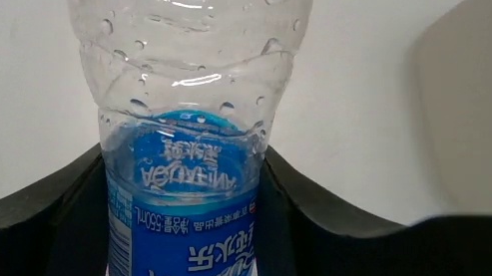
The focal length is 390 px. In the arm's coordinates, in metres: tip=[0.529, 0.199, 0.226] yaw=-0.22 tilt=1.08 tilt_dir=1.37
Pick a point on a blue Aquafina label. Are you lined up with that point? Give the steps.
Blue Aquafina label: pixel (182, 253)
Where the gripper would land if lowered straight down: (203, 163)
Offset right in the image ≈ 0.003 m
Offset up in the image ≈ -0.032 m
Image right, in the arm's axes = (cos(yaw), sin(yaw)) = (cos(-0.22), sin(-0.22)) = (0.976, -0.218)
Image up, in the arm's axes = (-sin(yaw), cos(yaw)) = (0.218, 0.976)
Move = offset right × image right + offset up × image up = 0.003 × (0.976, -0.218) + (-0.032) × (0.218, 0.976) = (-0.004, -0.032) m
Target = tip + move = (0.529, 0.199) + (-0.004, -0.032) = (0.525, 0.167) m
Distance to move = √((-0.004)² + (-0.032)²) = 0.032 m
Lined up (within 0.02 m)? 0.032 ≥ 0.02, so no
